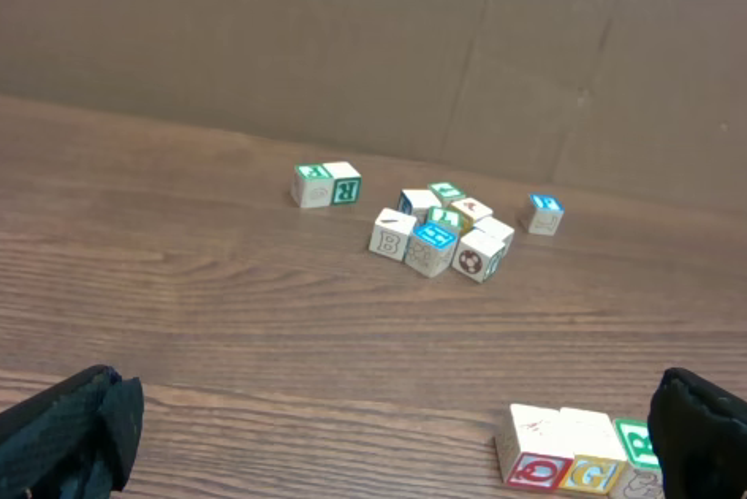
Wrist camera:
Q: Scanning the photo from the right edge inward, does the green-faced cube seen at (314, 179) show up later than the whitish cube seen at (478, 251)?
A: yes
Q: Cutting the photo along a vertical line between the green-faced cube seen at (314, 179) and the whitish cube seen at (478, 251), which half, left or right, would the whitish cube seen at (478, 251) end up in?
A: right
